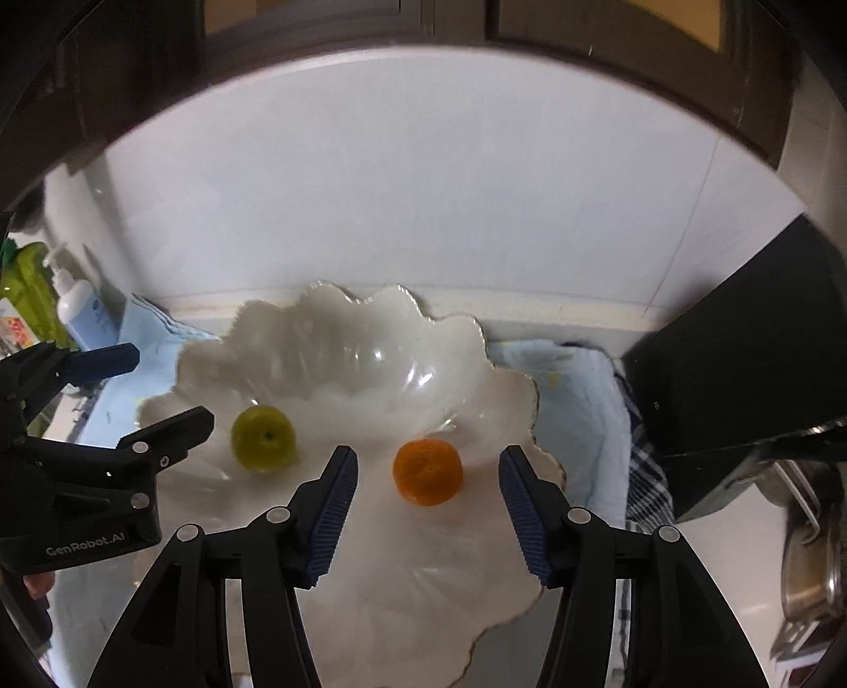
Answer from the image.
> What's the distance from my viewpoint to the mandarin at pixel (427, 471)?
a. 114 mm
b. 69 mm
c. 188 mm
c.
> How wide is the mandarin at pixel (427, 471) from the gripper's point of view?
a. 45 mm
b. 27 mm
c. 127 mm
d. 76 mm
a.
